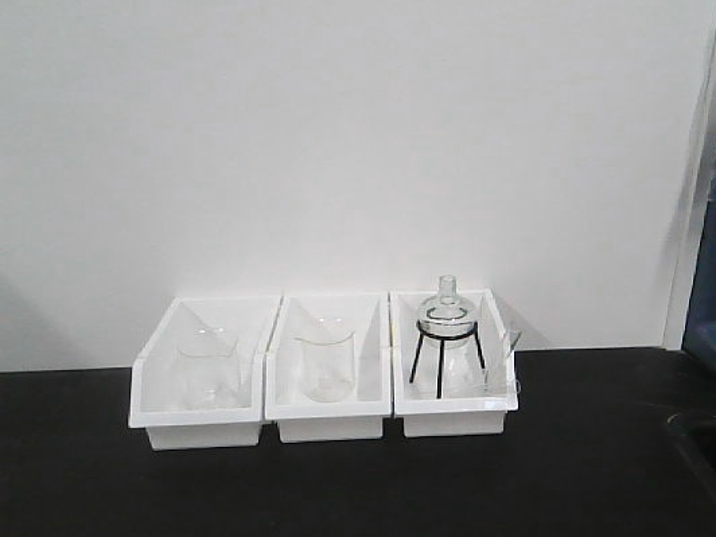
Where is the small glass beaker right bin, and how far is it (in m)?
(499, 361), 0.839 m
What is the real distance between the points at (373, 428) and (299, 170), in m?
0.370
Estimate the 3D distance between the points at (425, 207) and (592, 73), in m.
0.293
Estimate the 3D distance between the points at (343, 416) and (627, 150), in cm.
54.5
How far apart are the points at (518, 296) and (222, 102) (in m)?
0.506
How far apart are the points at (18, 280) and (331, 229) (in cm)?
45.6
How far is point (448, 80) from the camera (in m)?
0.883
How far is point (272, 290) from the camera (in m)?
0.985
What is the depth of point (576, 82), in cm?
90.3
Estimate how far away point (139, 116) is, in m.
0.876
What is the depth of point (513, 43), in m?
0.872
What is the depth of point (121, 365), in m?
1.018
